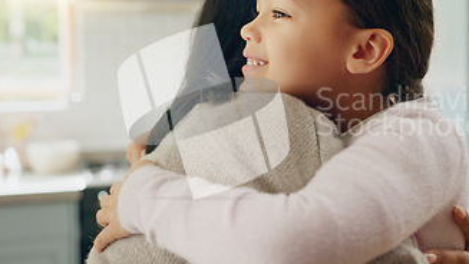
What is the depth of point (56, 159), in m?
2.887
